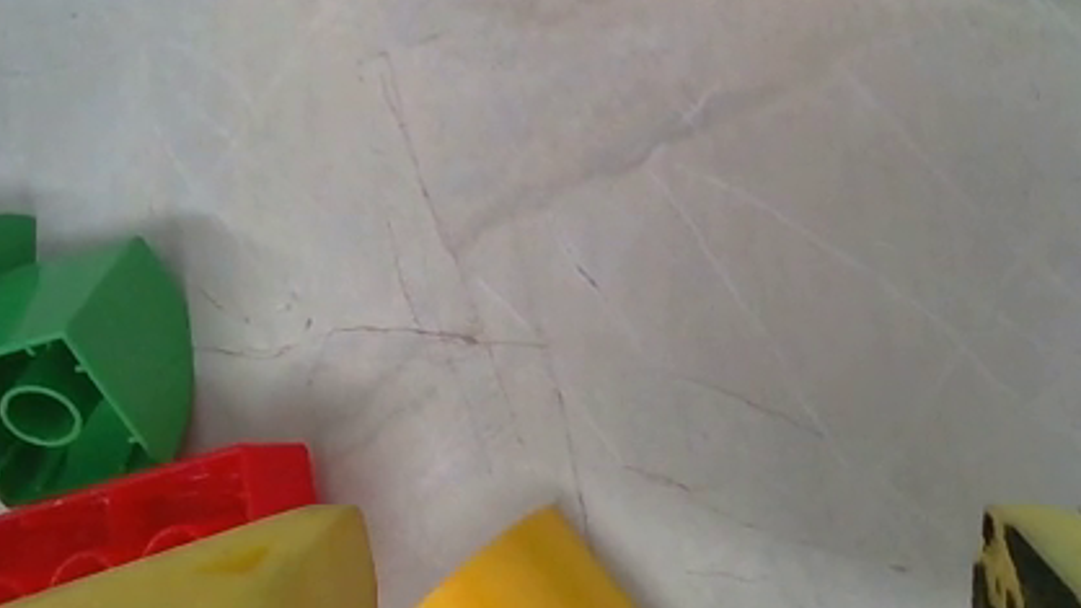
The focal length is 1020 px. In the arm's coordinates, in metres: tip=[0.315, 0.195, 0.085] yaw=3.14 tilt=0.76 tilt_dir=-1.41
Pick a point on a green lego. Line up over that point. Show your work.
Green lego: pixel (60, 379)
Where the gripper would land: (743, 526)
Offset right in the image ≈ -0.112 m
Offset up in the image ≈ 0.024 m
Image right, in the arm's axes = (cos(yaw), sin(yaw)) = (cos(3.14), sin(3.14)) = (-1.000, 0.002)
Image up, in the arm's axes = (-sin(yaw), cos(yaw)) = (-0.002, -1.000)
Move = offset right × image right + offset up × image up = -0.112 × (-1.000, 0.002) + 0.024 × (-0.002, -1.000) = (0.112, -0.024) m
Goal = tip + move = (0.315, 0.195) + (0.112, -0.024) = (0.427, 0.171) m
Distance to move = √(0.112² + (-0.024)²) = 0.115 m
Lined up to begin with (within 0.02 m)? 0.115 ≥ 0.02, so no
